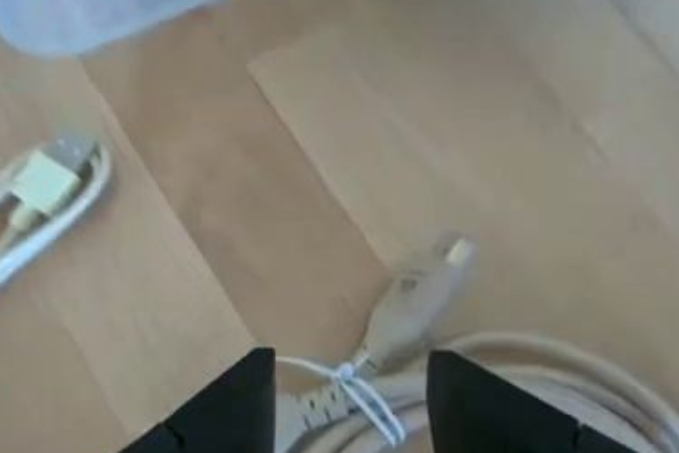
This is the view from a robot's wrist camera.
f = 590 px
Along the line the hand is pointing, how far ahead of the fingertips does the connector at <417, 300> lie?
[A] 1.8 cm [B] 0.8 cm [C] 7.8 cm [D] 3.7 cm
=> C
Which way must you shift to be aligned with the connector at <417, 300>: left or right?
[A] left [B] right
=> B
